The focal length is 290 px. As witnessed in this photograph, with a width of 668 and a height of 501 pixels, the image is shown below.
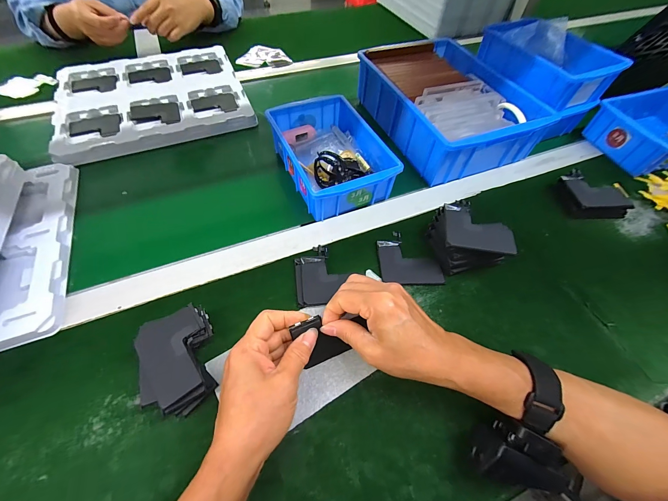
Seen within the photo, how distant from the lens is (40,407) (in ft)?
0.89

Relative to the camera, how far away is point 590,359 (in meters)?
0.31

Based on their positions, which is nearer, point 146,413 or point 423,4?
point 146,413

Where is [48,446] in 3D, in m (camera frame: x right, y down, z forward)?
(-0.251, 0.172, 0.254)

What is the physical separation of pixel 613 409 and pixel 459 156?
0.32 meters

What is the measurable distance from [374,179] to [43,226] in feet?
1.41

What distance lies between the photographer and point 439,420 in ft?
0.89

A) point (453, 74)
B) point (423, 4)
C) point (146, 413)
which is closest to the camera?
point (146, 413)

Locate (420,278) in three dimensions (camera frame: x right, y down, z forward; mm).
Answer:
(107, 35, 355)

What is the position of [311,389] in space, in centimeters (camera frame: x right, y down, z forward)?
(-2.2, 13.7, 28.5)

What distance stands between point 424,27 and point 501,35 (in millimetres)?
344

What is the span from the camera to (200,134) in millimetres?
491

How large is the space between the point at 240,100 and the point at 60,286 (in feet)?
1.34

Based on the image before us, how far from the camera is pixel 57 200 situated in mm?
395

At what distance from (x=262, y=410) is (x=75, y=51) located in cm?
90.4

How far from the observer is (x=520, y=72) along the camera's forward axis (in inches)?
18.62

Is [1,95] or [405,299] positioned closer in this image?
[405,299]

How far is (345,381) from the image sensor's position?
29.0 centimetres

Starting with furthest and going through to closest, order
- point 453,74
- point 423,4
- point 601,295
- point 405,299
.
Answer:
point 423,4
point 453,74
point 601,295
point 405,299

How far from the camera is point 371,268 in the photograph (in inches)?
14.35

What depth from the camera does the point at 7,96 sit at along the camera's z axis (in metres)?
0.54

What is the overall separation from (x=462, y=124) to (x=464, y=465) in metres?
0.42

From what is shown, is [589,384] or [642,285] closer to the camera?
[589,384]
